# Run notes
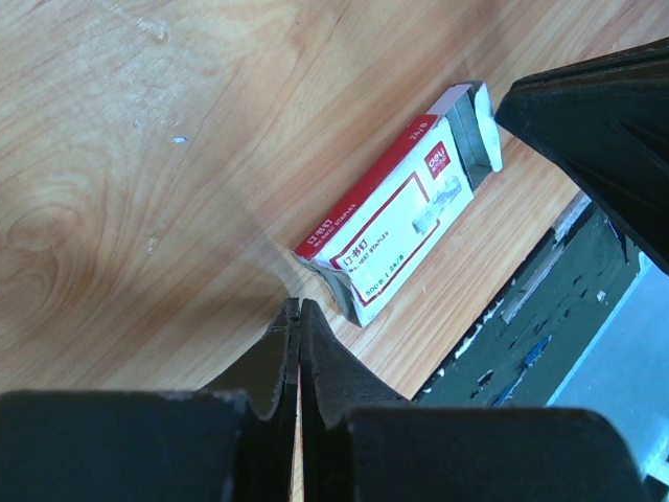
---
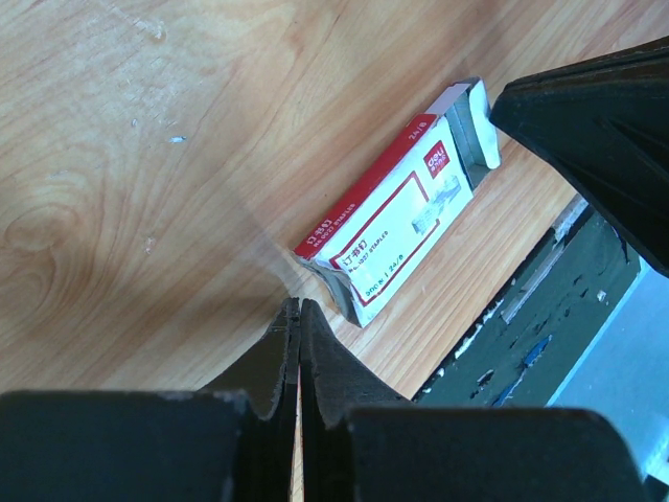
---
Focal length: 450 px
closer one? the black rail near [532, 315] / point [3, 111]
point [3, 111]
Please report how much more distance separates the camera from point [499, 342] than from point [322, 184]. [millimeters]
100 mm
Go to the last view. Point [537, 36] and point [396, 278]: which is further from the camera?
point [537, 36]
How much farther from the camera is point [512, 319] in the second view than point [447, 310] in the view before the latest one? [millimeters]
37 mm
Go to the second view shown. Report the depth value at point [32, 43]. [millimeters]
89 mm
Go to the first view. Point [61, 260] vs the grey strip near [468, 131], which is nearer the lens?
point [61, 260]
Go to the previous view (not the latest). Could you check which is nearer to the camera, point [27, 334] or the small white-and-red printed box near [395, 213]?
point [27, 334]
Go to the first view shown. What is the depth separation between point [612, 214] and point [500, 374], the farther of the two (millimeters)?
108 mm
